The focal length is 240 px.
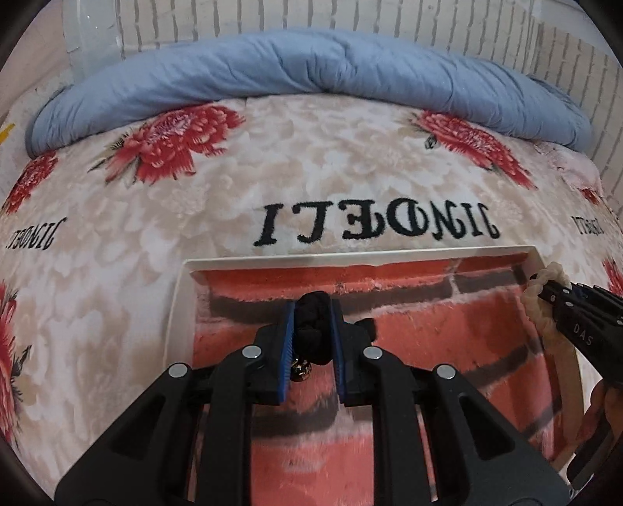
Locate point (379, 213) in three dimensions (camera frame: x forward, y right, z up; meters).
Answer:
(0.225, 0.066, 0.034)

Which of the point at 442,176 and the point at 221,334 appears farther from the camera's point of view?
the point at 442,176

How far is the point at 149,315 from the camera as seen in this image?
0.486 ft

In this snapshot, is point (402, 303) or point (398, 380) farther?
point (402, 303)

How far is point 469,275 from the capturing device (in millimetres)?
184

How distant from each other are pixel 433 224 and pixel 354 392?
0.672ft

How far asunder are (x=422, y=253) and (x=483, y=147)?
1.269 feet

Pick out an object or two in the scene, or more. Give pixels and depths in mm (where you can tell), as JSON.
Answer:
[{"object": "small gold bell", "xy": [300, 368], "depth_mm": 104}, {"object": "tray", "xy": [373, 255], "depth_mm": 160}, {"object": "black knotted cord", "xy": [311, 307]}]

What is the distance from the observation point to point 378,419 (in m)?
0.049

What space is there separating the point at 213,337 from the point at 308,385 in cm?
7.0

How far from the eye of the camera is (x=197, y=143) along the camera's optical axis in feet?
0.991

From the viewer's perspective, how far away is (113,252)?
0.583 ft

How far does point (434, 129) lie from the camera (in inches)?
14.80

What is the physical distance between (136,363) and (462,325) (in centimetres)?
24.8

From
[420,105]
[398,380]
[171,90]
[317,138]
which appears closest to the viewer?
[398,380]

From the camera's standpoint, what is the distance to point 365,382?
0.216 feet

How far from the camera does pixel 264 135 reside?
1.016ft

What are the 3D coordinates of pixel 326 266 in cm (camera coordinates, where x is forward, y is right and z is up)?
(15.8, 1.0, -1.2)
